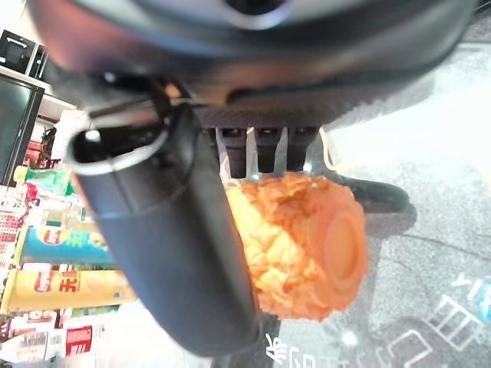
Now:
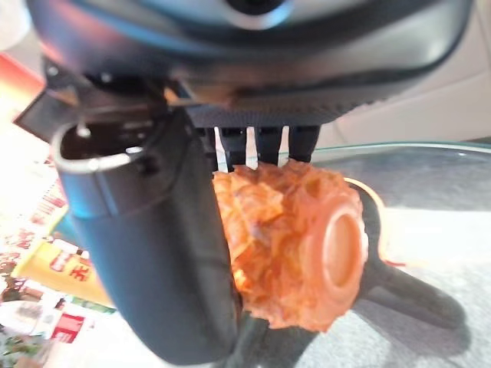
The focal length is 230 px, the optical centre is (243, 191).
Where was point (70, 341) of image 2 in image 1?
[87, 349]
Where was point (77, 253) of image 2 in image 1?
[55, 269]
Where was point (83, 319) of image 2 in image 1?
[90, 327]
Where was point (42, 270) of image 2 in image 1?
[29, 296]
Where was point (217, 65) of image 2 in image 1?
on the gripper
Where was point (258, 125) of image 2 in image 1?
on the gripper
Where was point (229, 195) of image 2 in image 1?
hidden
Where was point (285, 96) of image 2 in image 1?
on the gripper
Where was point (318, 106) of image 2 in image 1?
on the gripper
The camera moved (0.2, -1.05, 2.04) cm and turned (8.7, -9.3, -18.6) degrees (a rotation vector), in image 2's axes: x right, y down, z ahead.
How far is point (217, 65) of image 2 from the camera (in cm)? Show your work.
Same point in image 1: it moves with the camera, so can't triangulate
Estimated depth ≈ 4.7 cm
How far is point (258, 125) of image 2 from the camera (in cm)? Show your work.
Same point in image 1: it moves with the camera, so can't triangulate
Estimated depth ≈ 8.9 cm
